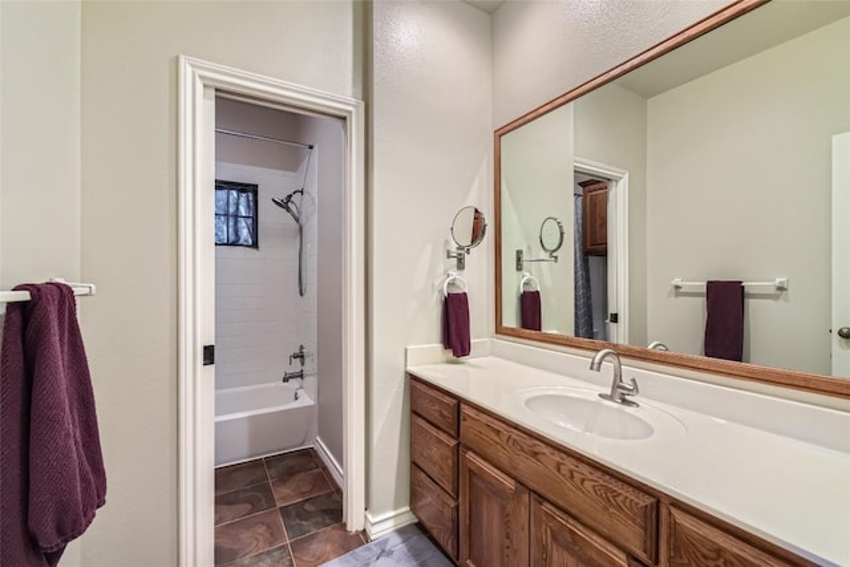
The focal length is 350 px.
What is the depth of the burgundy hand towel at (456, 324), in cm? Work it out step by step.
Edge pixels: (455, 291), (457, 357)
True size ≈ 34.3 cm
Apparent size = √((457 − 455)² + (357 − 291)²) = 66 px
Distance = focal length × true size ÷ apparent size = 350 × 34.3 ÷ 66 = 181.9 cm
